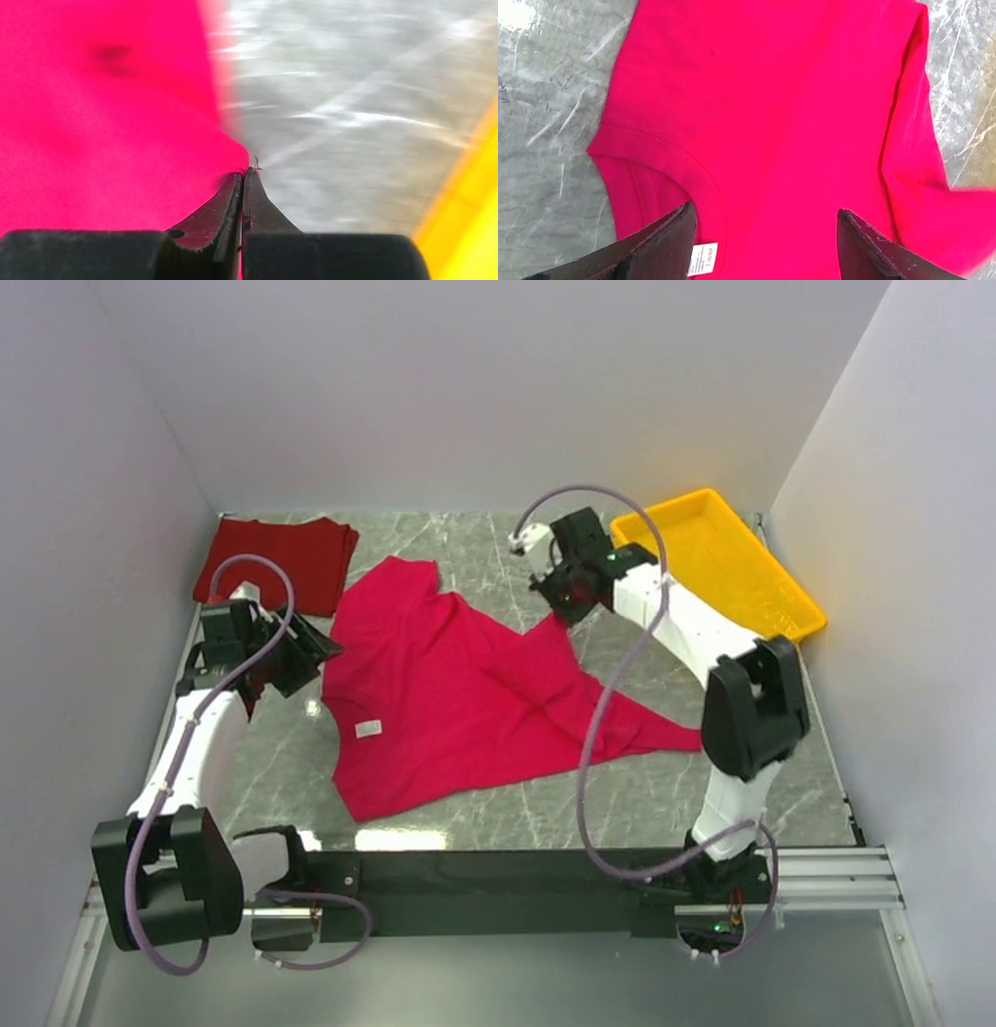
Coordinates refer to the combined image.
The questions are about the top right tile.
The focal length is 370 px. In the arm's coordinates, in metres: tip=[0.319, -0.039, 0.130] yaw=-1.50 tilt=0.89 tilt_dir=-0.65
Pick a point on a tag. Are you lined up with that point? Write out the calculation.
Tag: at (702, 260)
Spot straight below the gripper: (658, 163)
Error right in the image ≈ 0.028 m
Error up in the image ≈ -0.078 m
Image right, in the arm's axes = (cos(yaw), sin(yaw)) = (cos(-1.50), sin(-1.50)) = (0.071, -0.997)
Image up, in the arm's axes = (-sin(yaw), cos(yaw)) = (0.997, 0.071)
Move = error right · image right + error up · image up = 0.028 · (0.071, -0.997) + (-0.078) · (0.997, 0.071) = (-0.076, -0.033) m
New position = tip + move = (0.319, -0.039) + (-0.076, -0.033) = (0.243, -0.072) m
Distance to move = √((-0.076)² + (-0.033)²) = 0.083 m
Lined up (within 0.02 m)? 0.083 ≥ 0.02, so no
